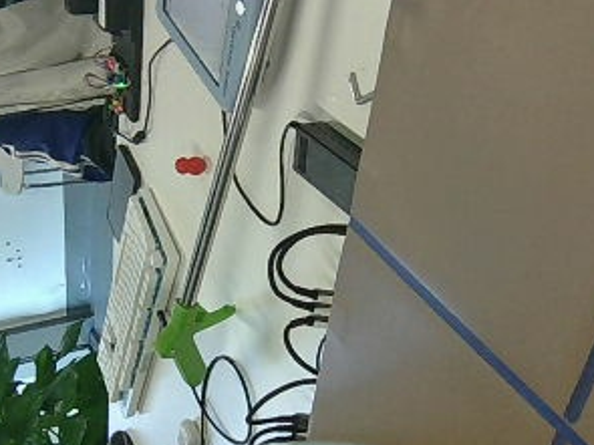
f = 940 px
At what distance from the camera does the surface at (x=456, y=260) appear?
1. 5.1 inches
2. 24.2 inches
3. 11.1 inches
2.

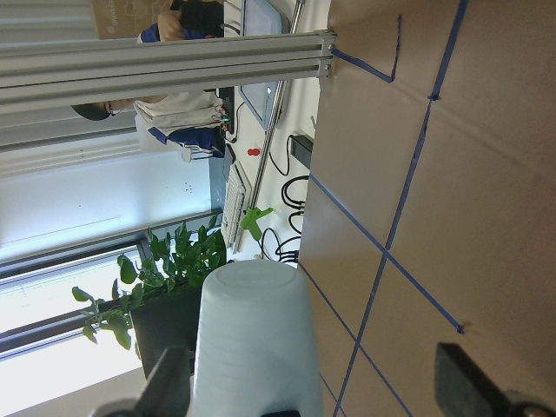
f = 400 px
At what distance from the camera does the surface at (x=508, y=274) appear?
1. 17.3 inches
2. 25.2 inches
1.

